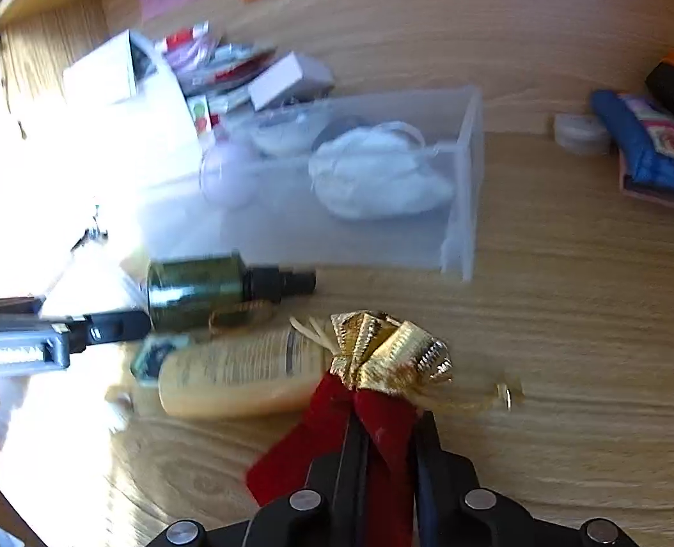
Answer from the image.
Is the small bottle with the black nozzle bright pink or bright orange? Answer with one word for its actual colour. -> Green
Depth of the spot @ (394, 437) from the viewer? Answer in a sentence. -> It's about 10cm away.
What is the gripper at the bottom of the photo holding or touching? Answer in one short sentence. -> It is gripping a red fabric item with a shiny bow.
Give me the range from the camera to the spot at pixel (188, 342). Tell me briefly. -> Close to 20cm.
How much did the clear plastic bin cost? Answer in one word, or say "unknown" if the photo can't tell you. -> Unknown
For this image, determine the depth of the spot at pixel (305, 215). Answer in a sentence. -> Its depth is about 23cm.
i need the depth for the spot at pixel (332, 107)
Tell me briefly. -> About 33cm.
